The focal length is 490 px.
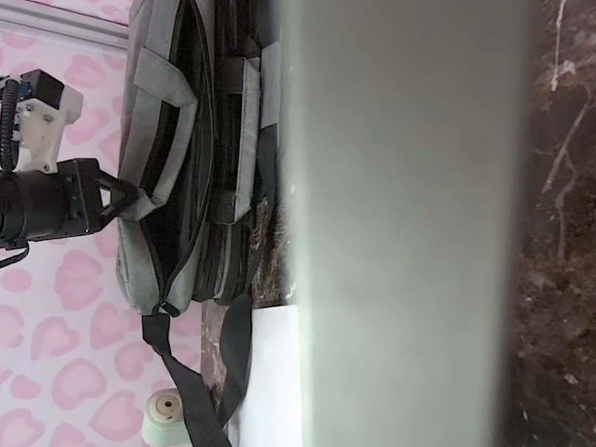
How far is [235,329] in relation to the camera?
576 mm

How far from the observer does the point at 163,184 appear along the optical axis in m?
0.580

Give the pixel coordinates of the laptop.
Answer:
(406, 250)

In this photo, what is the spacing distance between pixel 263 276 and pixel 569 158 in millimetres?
408

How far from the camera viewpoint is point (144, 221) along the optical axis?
0.592 m

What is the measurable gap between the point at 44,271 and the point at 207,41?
45.9 centimetres

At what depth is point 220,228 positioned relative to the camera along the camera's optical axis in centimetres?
61.8

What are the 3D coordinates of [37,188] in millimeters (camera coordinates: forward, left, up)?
(474, 222, 28)

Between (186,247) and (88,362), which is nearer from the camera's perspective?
(186,247)

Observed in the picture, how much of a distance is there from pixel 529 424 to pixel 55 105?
48.1cm

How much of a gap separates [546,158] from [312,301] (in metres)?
0.213

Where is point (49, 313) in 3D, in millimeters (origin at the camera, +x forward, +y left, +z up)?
(825, 371, -130)

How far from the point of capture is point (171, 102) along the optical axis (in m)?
0.570

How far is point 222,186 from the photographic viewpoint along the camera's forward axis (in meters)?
0.598

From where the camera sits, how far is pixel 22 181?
1.546ft

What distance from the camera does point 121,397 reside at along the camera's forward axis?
2.777 ft

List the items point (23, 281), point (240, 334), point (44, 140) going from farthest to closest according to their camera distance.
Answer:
point (23, 281) > point (240, 334) > point (44, 140)

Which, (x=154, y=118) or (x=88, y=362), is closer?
(x=154, y=118)
